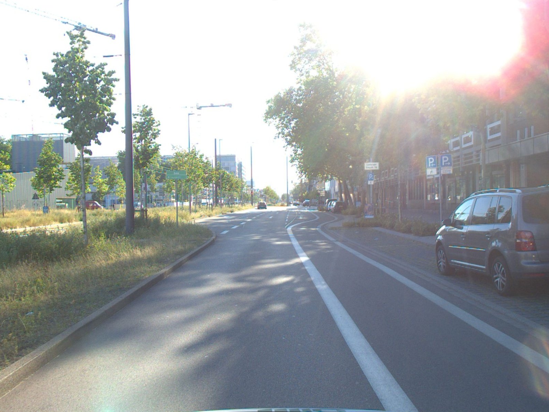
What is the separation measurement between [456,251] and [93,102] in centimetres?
984

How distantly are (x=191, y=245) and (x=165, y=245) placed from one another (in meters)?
1.18

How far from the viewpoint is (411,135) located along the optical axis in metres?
27.7

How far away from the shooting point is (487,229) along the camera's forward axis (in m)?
9.62

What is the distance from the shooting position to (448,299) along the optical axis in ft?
29.7

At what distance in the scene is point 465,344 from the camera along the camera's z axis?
6.11 m

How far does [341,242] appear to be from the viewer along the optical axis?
73.6 ft

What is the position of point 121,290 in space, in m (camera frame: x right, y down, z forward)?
(-2.53, 1.34, 9.17)

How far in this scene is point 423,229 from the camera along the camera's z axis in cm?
2275

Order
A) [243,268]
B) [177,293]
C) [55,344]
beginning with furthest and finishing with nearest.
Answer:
1. [243,268]
2. [177,293]
3. [55,344]

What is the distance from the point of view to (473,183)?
39908 mm

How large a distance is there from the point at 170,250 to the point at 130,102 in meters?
9.58

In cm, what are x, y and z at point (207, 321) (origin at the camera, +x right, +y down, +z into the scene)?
(-87, 143, 722)

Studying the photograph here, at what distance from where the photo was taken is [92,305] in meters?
7.80

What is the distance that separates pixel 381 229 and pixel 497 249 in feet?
61.4

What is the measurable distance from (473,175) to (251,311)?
35293mm

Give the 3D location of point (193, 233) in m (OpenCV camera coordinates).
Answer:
(-3.71, 1.19, 25.41)

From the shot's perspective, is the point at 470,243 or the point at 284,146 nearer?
the point at 470,243

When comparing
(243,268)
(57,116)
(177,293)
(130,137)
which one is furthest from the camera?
(130,137)

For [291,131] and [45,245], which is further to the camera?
[291,131]

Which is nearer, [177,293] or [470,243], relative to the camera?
[177,293]

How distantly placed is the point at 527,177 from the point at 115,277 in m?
26.8

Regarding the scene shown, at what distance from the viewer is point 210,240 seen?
2100cm
